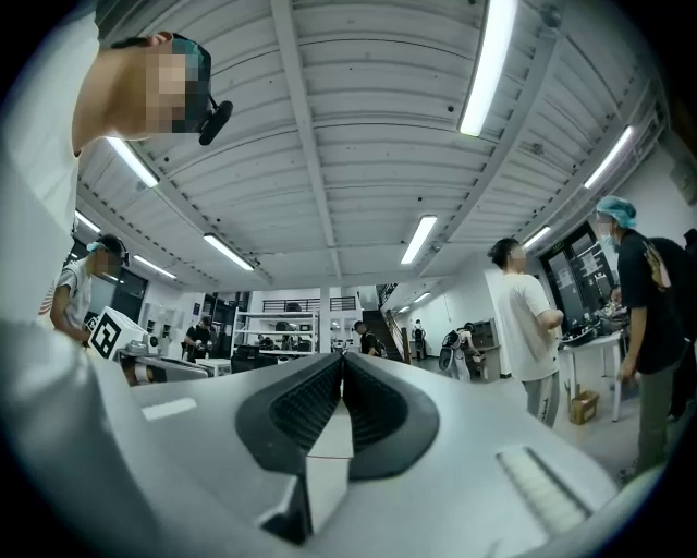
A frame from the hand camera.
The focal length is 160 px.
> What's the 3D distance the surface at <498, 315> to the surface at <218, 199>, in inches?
Around 233.5 in
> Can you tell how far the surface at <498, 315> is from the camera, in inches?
Around 118.4 in
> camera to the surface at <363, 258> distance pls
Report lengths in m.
Around 3.850 m
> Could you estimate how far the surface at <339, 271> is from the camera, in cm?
Around 401.2 cm
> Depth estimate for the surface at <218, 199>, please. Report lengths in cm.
Around 196.7 cm
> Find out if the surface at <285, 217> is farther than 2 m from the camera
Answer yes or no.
Yes
